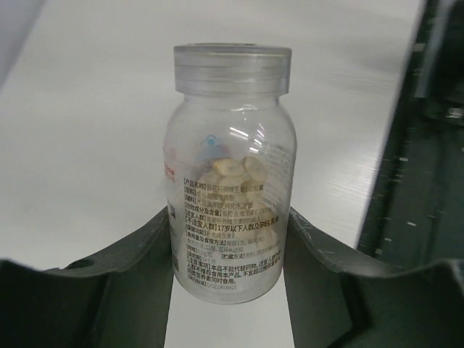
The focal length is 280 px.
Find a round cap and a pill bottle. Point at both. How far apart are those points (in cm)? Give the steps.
Round cap: pixel (210, 69), depth ≈ 8.4 cm
Pill bottle: pixel (229, 146), depth ≈ 9.1 cm
Gap in the image plane ≈ 2.3 cm
Depth gap = 9.1 - 8.4 = 0.7 cm
Distance = √(gap in the image plane² + depth gap²) = √(2.3² + 0.7²) = 2.4 cm
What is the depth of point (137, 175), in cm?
46.4
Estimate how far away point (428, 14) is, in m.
0.443
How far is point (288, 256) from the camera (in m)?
0.118
